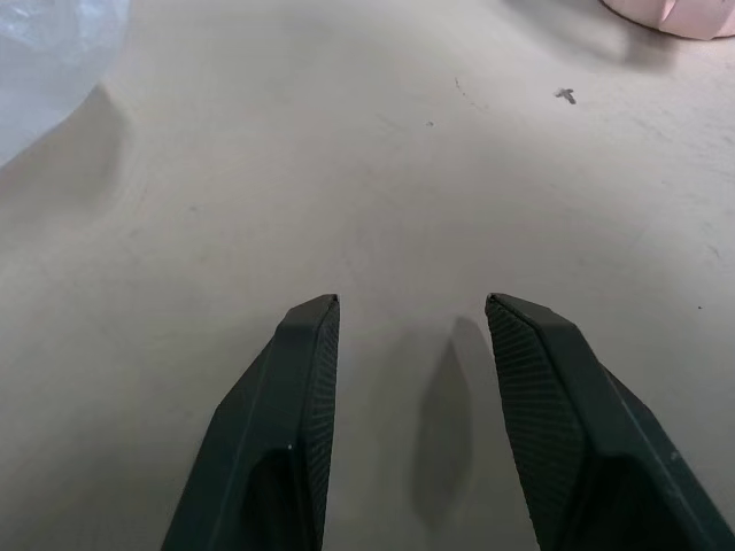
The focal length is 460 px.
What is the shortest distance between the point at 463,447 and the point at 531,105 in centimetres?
11.9

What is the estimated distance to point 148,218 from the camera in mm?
120

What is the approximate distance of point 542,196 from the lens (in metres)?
0.129

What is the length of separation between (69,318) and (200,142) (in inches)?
2.49

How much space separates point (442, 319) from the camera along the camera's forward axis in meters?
0.104

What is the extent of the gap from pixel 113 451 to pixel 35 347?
0.110ft

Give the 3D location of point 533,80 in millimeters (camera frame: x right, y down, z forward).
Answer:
(59, -71, 162)

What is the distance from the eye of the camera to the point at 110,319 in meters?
0.102

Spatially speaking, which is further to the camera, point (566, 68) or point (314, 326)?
point (566, 68)

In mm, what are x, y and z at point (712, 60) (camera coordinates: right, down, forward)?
(130, -82, 170)

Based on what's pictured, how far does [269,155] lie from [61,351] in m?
0.074

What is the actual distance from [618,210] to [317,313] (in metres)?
0.091

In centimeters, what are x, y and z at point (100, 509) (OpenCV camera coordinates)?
(-4.7, 4.1, 7.8)

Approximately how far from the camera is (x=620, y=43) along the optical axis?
17.7 cm

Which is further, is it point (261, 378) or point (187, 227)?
point (187, 227)

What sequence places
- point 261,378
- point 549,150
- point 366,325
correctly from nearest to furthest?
point 261,378 → point 366,325 → point 549,150

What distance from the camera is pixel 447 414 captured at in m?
0.091

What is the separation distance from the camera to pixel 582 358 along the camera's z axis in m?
0.070

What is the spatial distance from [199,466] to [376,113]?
121 mm

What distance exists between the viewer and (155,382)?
3.66 inches

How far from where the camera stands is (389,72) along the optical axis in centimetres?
16.1

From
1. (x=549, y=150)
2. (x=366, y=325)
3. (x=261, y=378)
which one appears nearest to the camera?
(x=261, y=378)

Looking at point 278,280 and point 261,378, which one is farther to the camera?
point 278,280
